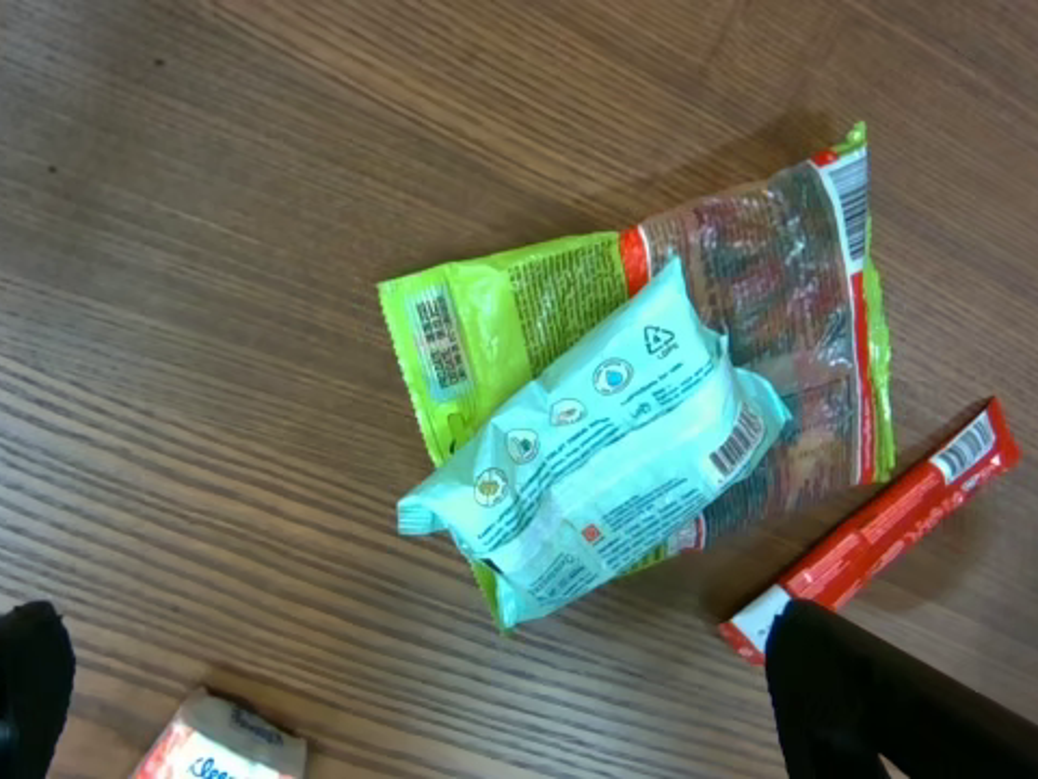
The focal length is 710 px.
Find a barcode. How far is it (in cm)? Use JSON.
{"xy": [972, 444], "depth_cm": 29.4}
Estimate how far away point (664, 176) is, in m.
0.246
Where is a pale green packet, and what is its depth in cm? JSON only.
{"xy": [602, 457], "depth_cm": 23.0}
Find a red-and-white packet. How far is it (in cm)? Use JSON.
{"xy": [866, 542], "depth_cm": 29.0}
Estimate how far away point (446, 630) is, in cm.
28.0
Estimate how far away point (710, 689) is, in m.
0.313
